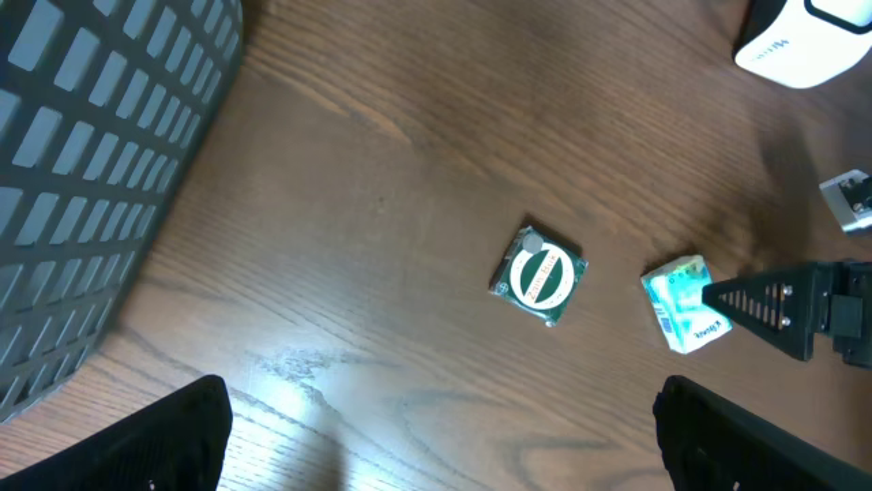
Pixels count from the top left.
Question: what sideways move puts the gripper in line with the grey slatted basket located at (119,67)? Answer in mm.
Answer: left 154 millimeters

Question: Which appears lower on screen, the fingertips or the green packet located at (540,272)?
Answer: the fingertips

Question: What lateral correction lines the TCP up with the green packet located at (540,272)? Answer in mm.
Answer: right 85 millimeters

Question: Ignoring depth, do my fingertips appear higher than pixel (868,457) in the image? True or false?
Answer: true

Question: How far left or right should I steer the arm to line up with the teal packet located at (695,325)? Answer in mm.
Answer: right 226 millimeters

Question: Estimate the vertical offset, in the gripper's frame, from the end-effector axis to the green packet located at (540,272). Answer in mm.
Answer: down 113 millimeters

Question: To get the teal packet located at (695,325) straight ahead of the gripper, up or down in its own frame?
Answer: down

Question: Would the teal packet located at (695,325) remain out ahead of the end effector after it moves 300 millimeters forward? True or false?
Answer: false

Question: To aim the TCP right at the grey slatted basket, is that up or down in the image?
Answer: up

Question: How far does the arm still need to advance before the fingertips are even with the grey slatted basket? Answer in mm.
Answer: 156 millimeters

